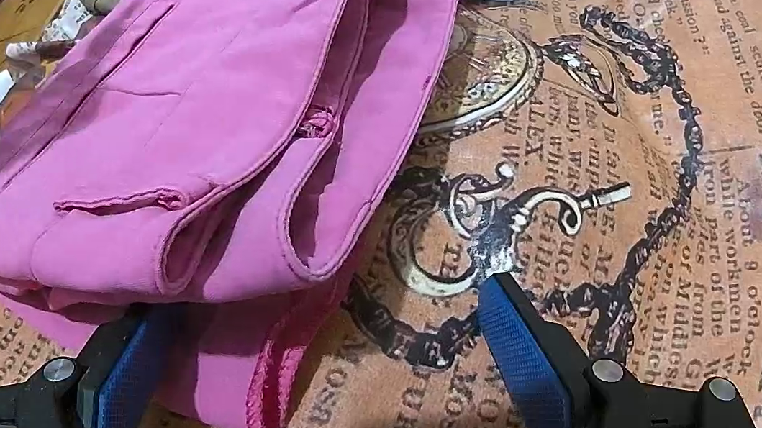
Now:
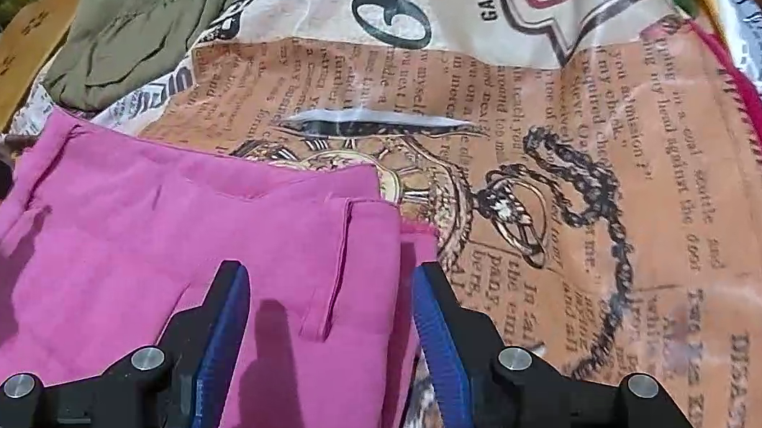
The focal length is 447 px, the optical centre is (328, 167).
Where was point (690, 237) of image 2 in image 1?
[754, 104]
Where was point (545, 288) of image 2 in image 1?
[622, 133]
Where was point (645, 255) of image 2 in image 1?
[712, 119]
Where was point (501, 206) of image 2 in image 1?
[569, 58]
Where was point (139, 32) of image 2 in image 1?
out of view
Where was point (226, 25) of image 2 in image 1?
out of view
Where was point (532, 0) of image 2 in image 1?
out of view
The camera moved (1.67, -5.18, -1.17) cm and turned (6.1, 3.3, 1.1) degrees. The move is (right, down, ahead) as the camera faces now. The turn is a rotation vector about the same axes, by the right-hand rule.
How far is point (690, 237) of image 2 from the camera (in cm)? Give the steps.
Same point in image 1: (754, 104)
Lens distortion: too large to triangulate
Depth by eye ≈ 16.0 cm
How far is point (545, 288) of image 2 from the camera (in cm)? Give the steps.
Same point in image 1: (622, 133)
Lens distortion: too large to triangulate
Depth by eye ≈ 17.2 cm
